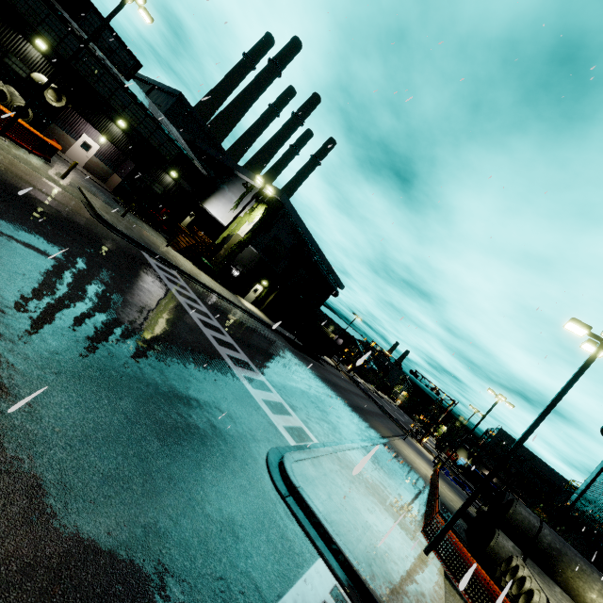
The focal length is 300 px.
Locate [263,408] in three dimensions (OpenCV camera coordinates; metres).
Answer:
(-1.44, 4.04, 11.38)

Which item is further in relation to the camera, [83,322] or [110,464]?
[83,322]

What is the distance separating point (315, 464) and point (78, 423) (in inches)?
284

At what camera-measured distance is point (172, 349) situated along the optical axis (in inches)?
386

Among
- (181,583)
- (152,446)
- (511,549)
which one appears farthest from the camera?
(511,549)

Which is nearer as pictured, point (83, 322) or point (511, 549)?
point (83, 322)

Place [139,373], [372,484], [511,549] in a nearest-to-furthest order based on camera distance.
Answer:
[139,373]
[372,484]
[511,549]

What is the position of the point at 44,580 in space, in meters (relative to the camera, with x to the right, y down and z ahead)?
(-2.56, 2.79, 3.01)

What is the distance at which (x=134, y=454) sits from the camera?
5.12m

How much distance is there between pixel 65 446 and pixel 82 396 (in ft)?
3.90

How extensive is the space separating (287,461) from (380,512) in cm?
477

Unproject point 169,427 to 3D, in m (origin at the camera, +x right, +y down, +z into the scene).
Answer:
(-2.81, 2.67, 6.40)

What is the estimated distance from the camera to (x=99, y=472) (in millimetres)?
4391

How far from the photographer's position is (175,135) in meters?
32.7

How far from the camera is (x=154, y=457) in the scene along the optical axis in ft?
17.7

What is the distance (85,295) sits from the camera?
333 inches

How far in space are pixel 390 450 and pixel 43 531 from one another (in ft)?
76.8

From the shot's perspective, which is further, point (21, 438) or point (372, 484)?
point (372, 484)

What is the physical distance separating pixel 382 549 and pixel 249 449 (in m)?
4.69

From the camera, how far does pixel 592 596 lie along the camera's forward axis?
13375 mm

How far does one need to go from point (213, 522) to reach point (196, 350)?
687 cm

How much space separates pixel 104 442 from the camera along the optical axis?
4883 mm

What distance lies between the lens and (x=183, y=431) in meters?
6.65
